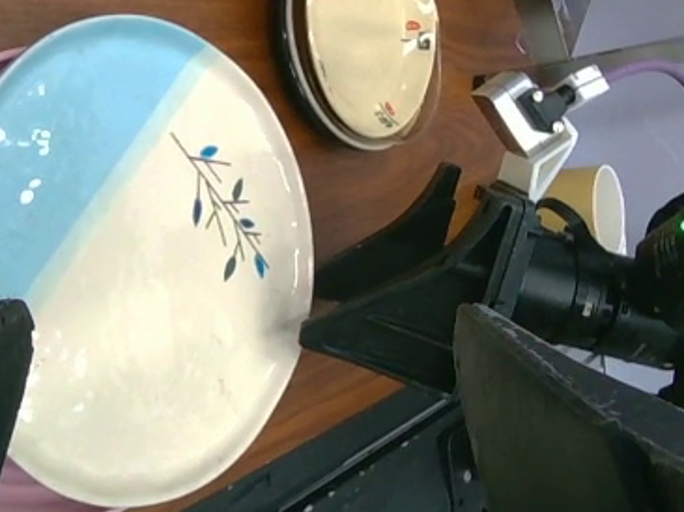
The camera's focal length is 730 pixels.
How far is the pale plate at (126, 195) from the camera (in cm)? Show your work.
Actual size ≈ 20.0 cm
Edge pixels: (124, 17), (124, 505)
Apparent size = 505 − 17 = 488 px
Depth = focal length × actual size / apparent size = 730 × 20.0 / 488 = 29.9 cm
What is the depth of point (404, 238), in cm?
44.6
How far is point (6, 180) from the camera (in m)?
0.265
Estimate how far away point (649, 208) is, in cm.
81.1
